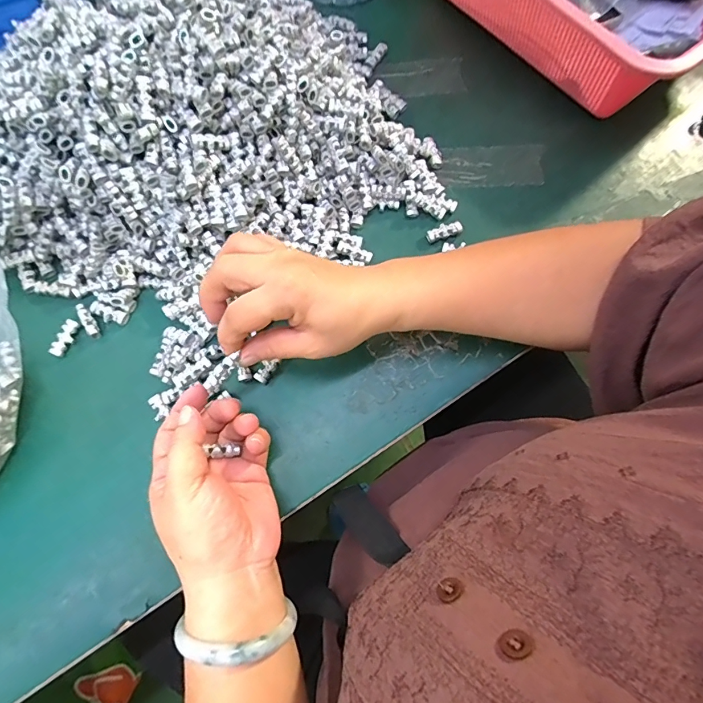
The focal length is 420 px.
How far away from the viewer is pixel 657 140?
15.59 inches

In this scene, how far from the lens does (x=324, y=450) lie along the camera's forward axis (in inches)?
12.43

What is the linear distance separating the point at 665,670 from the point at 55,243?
1.465 ft

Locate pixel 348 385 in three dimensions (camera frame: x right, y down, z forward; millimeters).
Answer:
(-2, 27, 330)

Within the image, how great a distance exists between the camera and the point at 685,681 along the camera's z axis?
146 millimetres

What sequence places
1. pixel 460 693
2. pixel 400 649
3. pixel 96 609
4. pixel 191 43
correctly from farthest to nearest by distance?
pixel 191 43, pixel 96 609, pixel 400 649, pixel 460 693

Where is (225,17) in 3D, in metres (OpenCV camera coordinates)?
(-0.101, -0.266, 0.337)

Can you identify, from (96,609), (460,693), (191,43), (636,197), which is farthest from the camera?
(636,197)

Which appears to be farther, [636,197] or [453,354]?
[636,197]

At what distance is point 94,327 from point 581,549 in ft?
1.167

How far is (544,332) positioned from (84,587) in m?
0.367

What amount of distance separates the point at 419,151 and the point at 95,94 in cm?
25.7

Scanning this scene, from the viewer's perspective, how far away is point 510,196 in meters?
0.381

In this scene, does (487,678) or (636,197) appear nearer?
(487,678)

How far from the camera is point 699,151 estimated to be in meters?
0.394

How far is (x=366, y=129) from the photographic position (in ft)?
1.161

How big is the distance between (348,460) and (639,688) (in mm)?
200

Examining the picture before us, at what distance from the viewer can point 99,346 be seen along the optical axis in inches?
13.45

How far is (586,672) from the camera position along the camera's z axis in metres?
0.161

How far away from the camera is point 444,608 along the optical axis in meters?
0.198

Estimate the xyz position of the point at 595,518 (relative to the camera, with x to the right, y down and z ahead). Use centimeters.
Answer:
(11.1, 7.6, 19.2)

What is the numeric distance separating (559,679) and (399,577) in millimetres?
90
